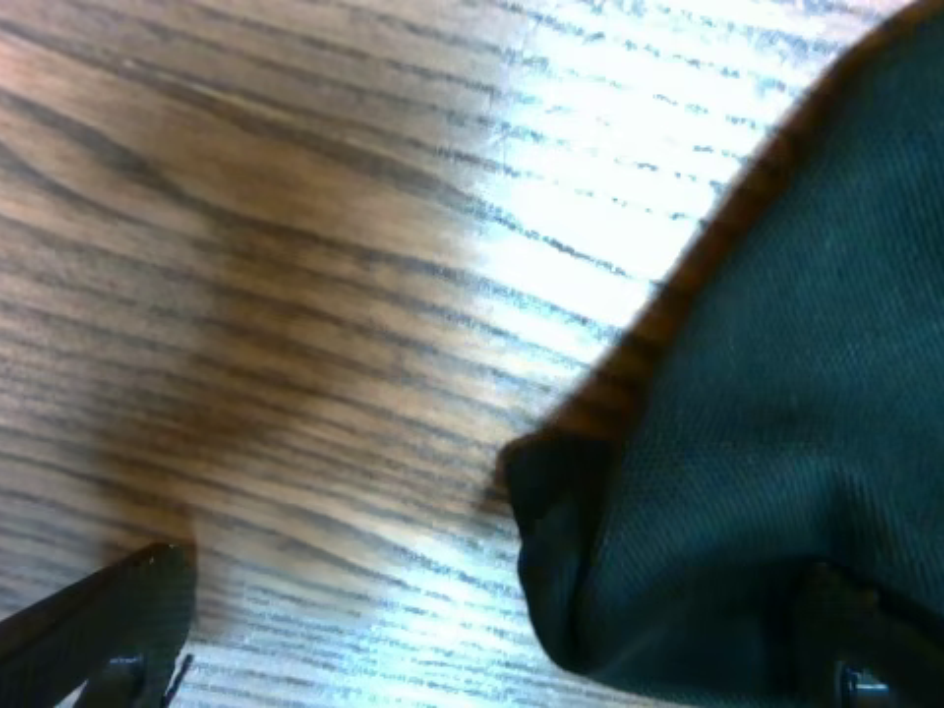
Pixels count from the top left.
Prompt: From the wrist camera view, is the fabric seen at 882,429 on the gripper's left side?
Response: No

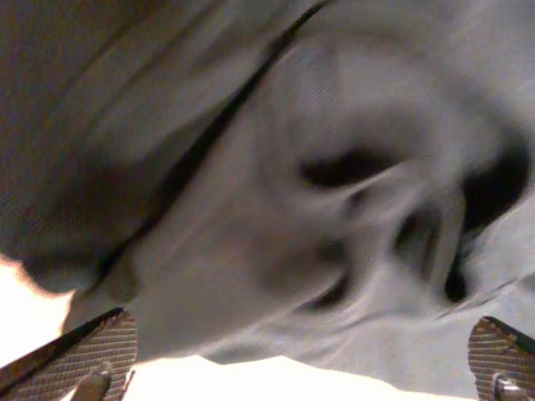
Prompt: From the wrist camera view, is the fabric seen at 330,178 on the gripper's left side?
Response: No

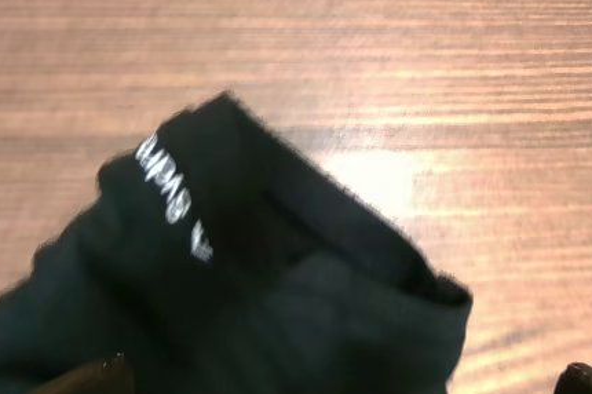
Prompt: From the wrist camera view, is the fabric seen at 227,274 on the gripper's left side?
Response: Yes

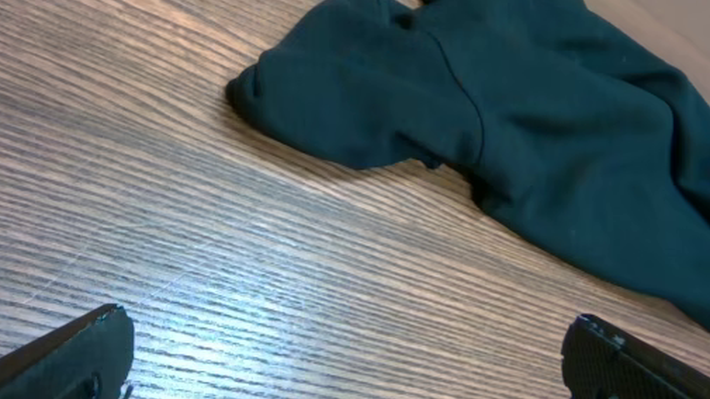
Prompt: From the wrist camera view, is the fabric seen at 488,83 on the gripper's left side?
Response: No

